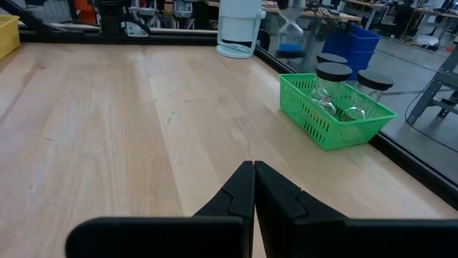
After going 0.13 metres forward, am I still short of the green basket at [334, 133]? Yes
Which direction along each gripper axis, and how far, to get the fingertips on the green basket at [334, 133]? Measured from the fingertips in the gripper frame, the green basket at [334, 133] lies 12.5 centimetres right, 5.5 centimetres down and 18.8 centimetres forward.
